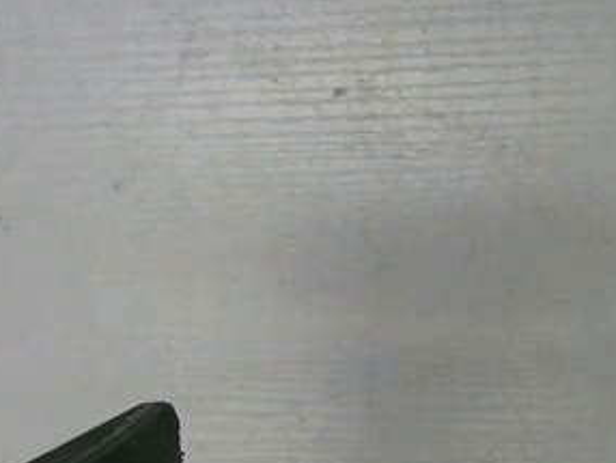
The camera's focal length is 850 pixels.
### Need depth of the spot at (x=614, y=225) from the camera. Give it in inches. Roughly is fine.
About 10 in

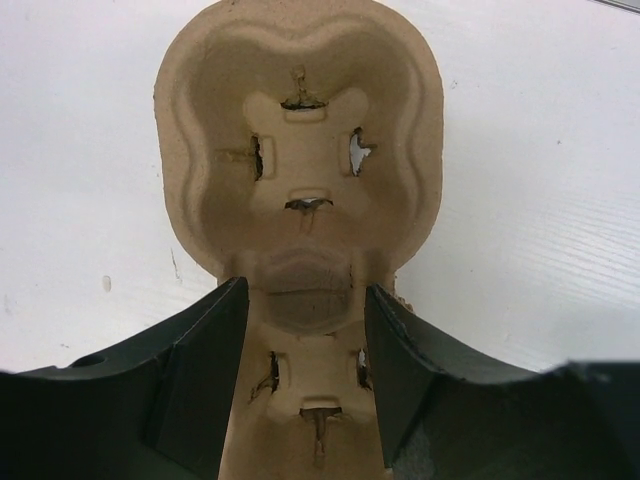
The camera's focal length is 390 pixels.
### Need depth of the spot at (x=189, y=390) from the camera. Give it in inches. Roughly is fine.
About 3 in

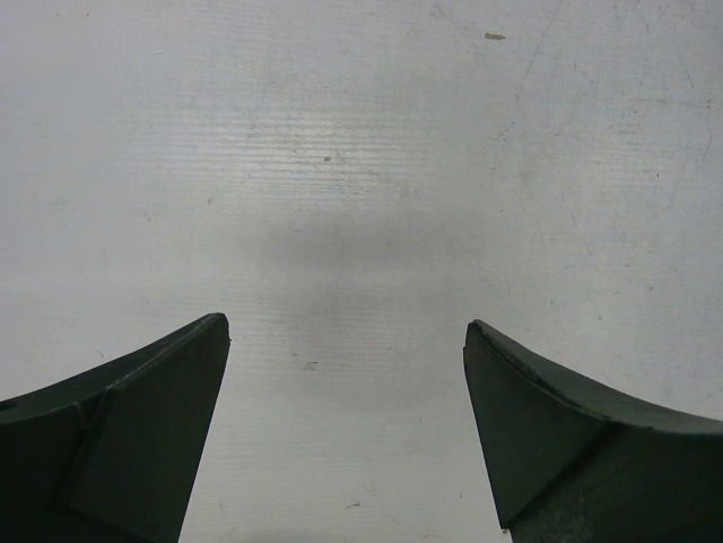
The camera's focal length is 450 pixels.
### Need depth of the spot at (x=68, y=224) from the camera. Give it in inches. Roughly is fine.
About 10 in

